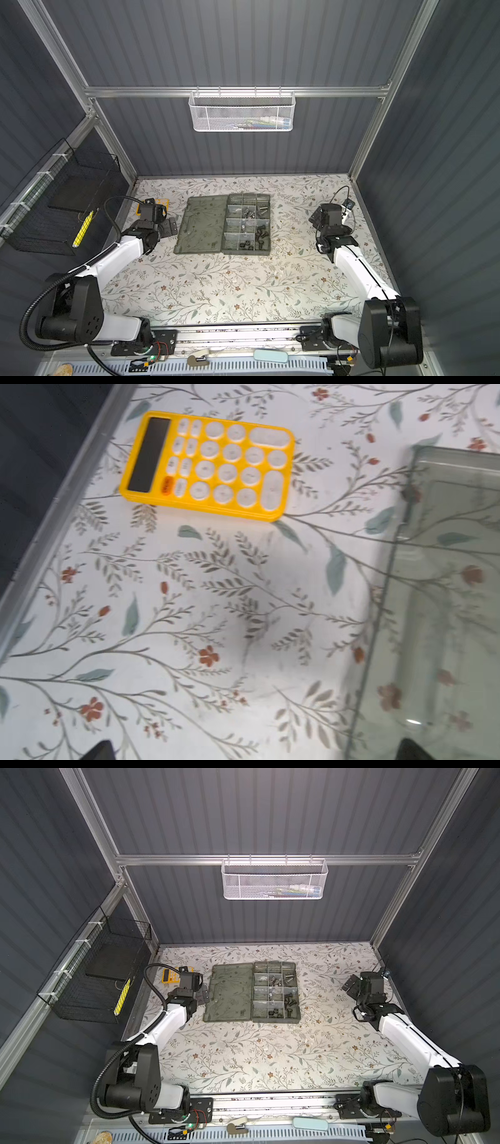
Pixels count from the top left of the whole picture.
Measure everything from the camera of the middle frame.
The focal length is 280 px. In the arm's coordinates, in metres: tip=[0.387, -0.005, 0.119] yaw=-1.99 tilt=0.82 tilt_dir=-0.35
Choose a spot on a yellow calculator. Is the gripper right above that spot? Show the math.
Yellow calculator: at (209, 464)
Going straight down, the gripper lands at: (264, 731)
Gap right in the image ≈ -0.042 m
Gap up in the image ≈ 0.195 m
Image right, in the arm's axes = (cos(yaw), sin(yaw)) = (cos(-1.99), sin(-1.99)) = (-0.407, -0.913)
Image up, in the arm's axes = (-sin(yaw), cos(yaw)) = (0.913, -0.407)
Move = gap right × image right + gap up × image up = -0.042 × (-0.407, -0.913) + 0.195 × (0.913, -0.407) = (0.195, -0.041) m
Goal = tip + move = (0.387, -0.005) + (0.195, -0.041) = (0.582, -0.046) m
Length of the move = √(0.195² + (-0.041)²) = 0.199 m
Lined up (within 0.02 m)? 0.199 ≥ 0.02, so no
